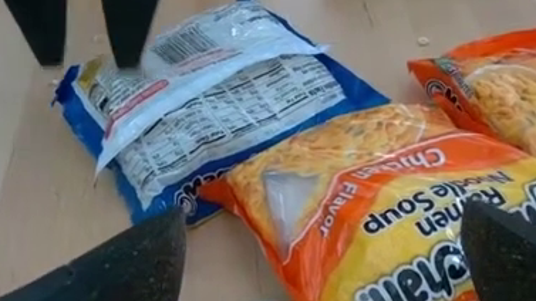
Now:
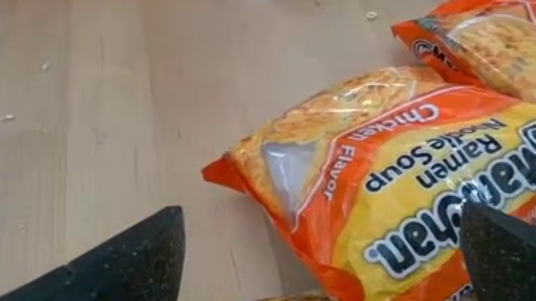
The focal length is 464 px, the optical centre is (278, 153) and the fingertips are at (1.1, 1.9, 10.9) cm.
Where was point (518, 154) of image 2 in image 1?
[521, 210]
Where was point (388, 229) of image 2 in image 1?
[382, 273]
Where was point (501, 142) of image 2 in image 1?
[505, 197]
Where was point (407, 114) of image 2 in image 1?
[412, 157]
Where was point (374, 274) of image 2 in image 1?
out of view
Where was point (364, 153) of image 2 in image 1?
[365, 192]
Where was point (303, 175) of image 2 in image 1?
[301, 207]
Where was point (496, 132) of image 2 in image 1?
[502, 186]
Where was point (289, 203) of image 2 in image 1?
[284, 234]
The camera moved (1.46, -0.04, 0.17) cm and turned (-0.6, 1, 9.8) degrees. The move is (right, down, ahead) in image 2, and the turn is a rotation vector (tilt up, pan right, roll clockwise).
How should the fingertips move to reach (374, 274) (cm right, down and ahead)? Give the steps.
Match in image 1: out of view, so can't triangulate
Depth by eye ≈ 14.5 cm
Right of the camera = (x − centre x) × depth ÷ focal length = (374 − 278) × 14.5 ÷ 464 = 3.0 cm
Down from the camera = (y − centre y) × depth ÷ focal length = (274 − 153) × 14.5 ÷ 464 = 3.8 cm
From the fingertips = (right, down, depth) − fingertips = (3.0, 3.8, 14.5) − (1.1, 1.9, 10.9) = (1.9, 1.9, 3.6) cm
Between the fingers? no
